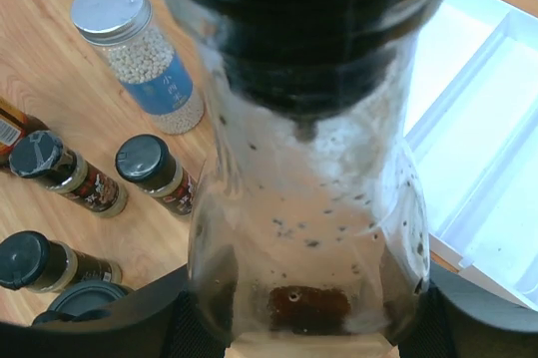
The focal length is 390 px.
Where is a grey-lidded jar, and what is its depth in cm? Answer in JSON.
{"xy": [112, 12], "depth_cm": 28.8}
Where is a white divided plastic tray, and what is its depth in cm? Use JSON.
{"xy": [522, 135], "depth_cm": 38.6}
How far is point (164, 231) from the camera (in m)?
0.38
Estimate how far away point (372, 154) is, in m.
0.07
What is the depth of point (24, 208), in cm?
39.7
